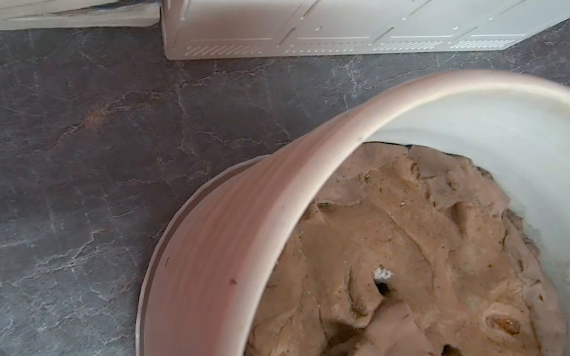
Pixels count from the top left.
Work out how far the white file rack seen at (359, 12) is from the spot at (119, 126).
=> 17.5 cm
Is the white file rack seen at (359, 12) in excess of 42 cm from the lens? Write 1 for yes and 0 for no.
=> 0
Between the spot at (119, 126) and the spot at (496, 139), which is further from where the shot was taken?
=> the spot at (119, 126)
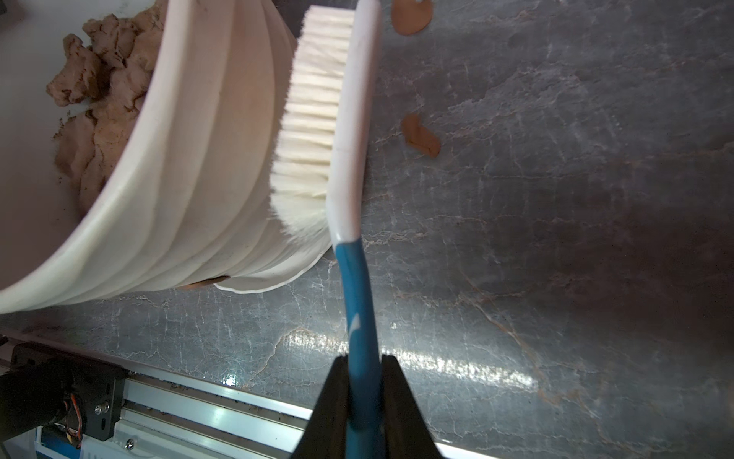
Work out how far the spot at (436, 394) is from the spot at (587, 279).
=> 13.8 cm
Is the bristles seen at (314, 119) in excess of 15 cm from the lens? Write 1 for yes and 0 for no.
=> 0
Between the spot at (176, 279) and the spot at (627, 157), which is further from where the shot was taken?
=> the spot at (627, 157)
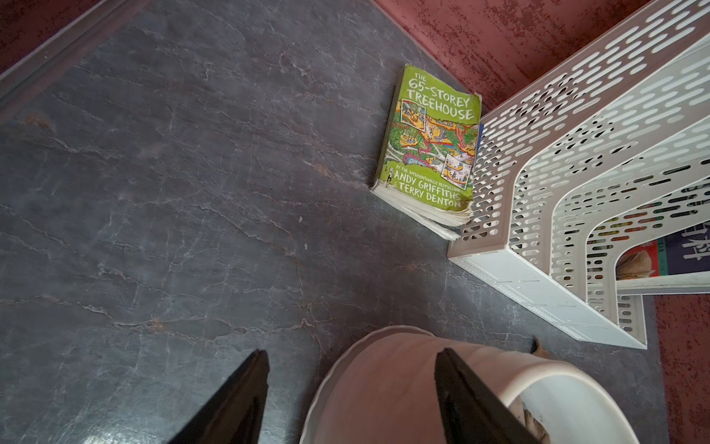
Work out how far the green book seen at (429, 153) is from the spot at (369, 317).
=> 21.1 cm
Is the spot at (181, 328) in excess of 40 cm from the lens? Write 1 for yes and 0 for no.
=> 0
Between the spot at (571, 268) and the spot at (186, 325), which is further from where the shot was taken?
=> the spot at (571, 268)
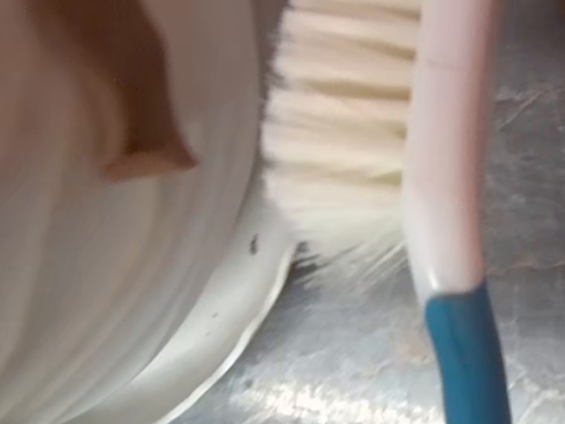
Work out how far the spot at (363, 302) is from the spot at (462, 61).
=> 11.2 cm
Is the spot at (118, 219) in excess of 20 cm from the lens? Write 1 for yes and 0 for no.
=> 0
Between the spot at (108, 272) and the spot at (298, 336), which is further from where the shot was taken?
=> the spot at (298, 336)
